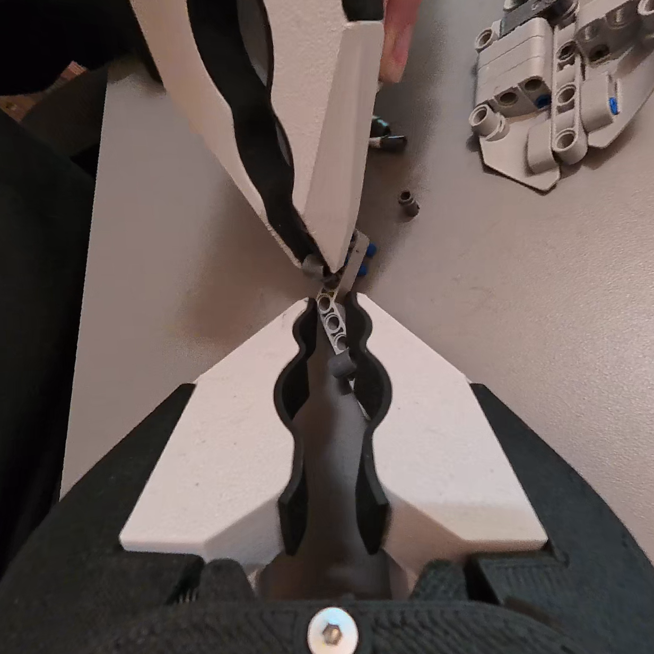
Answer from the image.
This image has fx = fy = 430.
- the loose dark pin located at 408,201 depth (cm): 14.9
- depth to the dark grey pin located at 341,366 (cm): 13.8
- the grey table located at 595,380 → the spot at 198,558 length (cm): 10.8
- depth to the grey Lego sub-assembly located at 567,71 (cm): 13.3
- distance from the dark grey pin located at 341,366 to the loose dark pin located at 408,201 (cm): 6.2
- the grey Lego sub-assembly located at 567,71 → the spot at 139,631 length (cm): 17.1
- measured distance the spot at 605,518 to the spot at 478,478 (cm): 1.9
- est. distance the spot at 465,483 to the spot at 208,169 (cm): 20.1
